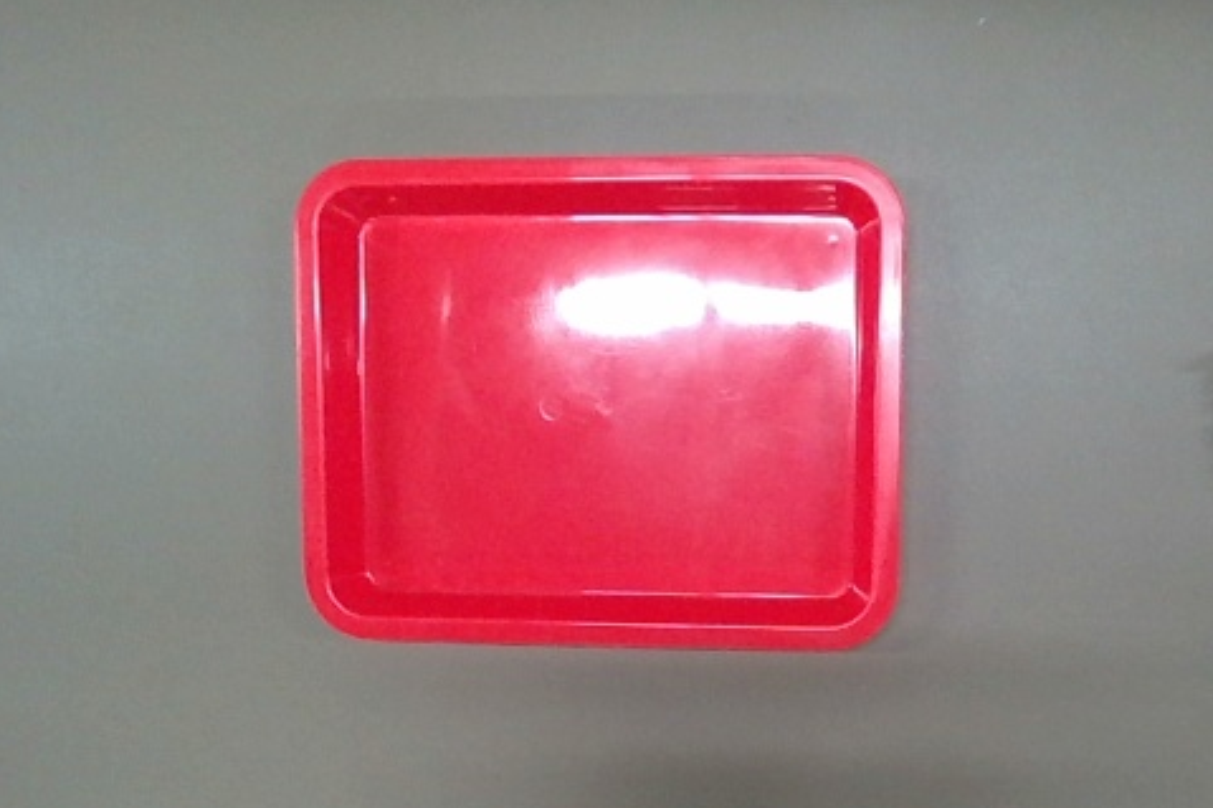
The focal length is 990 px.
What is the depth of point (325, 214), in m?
0.531
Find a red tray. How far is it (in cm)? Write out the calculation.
Location: (601, 168)
Edges: (300, 404), (902, 404)
Apparent span = 902 − 300 = 602 px
Actual span ≈ 32.9 cm
Depth = focal length × actual span / apparent span = 990 × 32.9 / 602 = 54.1 cm
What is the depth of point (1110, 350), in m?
0.542
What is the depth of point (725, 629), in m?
0.541
